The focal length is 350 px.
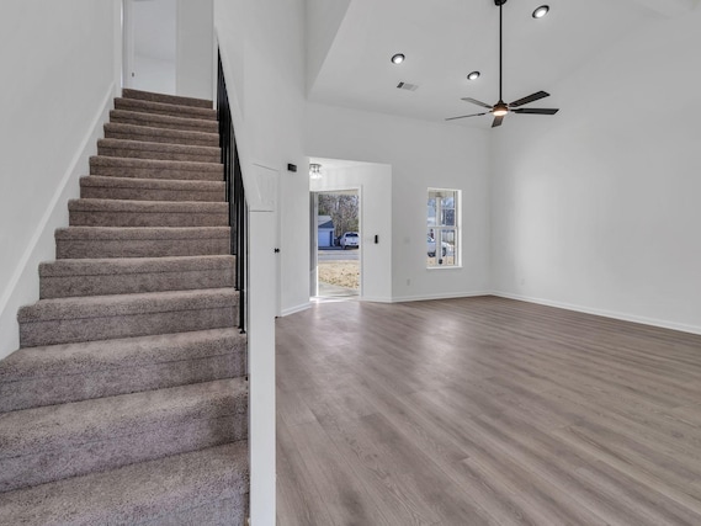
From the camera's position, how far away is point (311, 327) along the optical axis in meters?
4.93

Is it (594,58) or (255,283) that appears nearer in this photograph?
(255,283)

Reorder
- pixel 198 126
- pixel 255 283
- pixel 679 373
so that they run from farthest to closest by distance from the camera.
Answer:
pixel 198 126 → pixel 679 373 → pixel 255 283

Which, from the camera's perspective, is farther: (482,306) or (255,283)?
(482,306)

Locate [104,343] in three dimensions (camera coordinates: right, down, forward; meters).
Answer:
(-1.25, 0.41, 1.83)

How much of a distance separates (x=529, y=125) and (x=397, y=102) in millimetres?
2616

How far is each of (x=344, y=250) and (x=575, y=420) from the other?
11.6 metres

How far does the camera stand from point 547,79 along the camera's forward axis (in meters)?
6.11

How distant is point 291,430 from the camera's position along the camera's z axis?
223 cm

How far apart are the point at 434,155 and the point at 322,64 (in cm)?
297

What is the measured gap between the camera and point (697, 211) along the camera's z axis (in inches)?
176

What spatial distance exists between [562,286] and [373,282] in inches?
134

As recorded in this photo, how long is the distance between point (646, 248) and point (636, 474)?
4494mm

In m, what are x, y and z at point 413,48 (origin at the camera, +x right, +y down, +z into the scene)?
(0.93, -3.14, 5.17)

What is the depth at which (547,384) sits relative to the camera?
289cm

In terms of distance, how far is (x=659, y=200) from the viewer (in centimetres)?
486

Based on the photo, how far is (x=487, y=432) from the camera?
217 centimetres

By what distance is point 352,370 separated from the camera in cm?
328

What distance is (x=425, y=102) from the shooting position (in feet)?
21.5

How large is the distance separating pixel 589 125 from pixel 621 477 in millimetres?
5786

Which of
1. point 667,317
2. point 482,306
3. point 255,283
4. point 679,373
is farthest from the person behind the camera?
point 482,306

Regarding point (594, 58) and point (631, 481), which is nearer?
point (631, 481)

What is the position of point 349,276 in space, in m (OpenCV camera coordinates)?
(-0.02, 0.37, 9.78)
